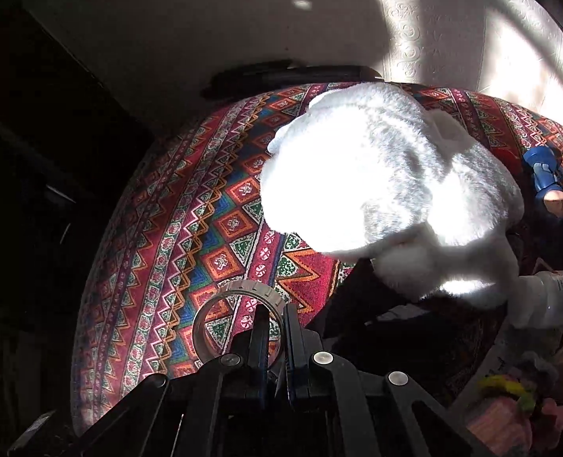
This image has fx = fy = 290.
**Which is closer to the camera if you compare point (x=451, y=72) and point (x=257, y=204)? Answer in JSON.**
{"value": "point (x=257, y=204)"}

**Which is closer to the camera if you compare point (x=172, y=198) and point (x=249, y=80)? Answer in JSON.**
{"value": "point (x=172, y=198)"}

**Which is closer to the camera if you compare point (x=115, y=77) and point (x=209, y=235)? Answer in JSON.**
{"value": "point (x=209, y=235)"}

**how far apart point (x=180, y=72) and point (x=257, y=204)
Report lengths in centimetres. Answer in JSON.**
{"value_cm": 43.6}

**What's the depth of point (x=180, y=72) in this frame? Report lengths in centimetres. Answer in JSON.**
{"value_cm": 46.2}

**What's the length of the vector from point (x=451, y=72) to point (x=249, y=80)? Report lengths in centimetres. Answer in JSON.**
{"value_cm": 35.1}

